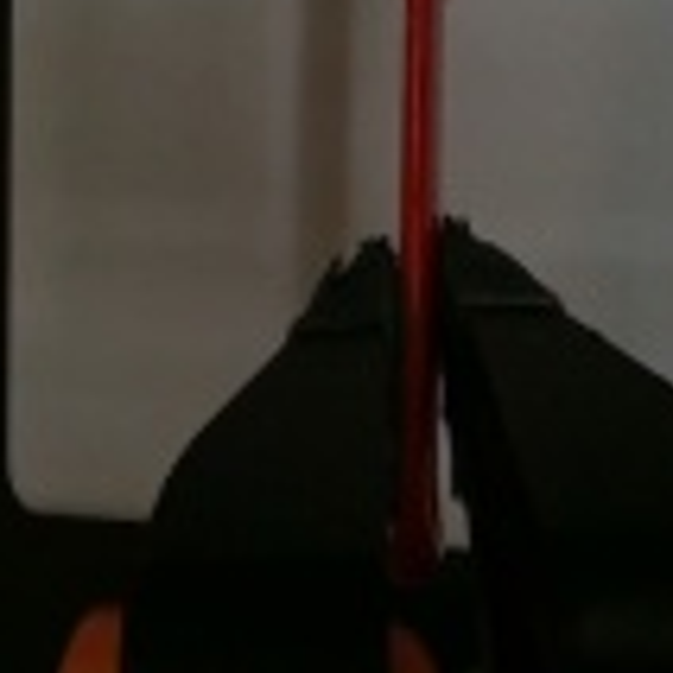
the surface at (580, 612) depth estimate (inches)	2.9
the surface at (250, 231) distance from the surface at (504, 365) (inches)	5.1
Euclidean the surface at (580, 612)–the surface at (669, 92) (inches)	6.0
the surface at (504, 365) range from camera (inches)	4.0
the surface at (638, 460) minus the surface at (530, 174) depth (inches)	-5.0
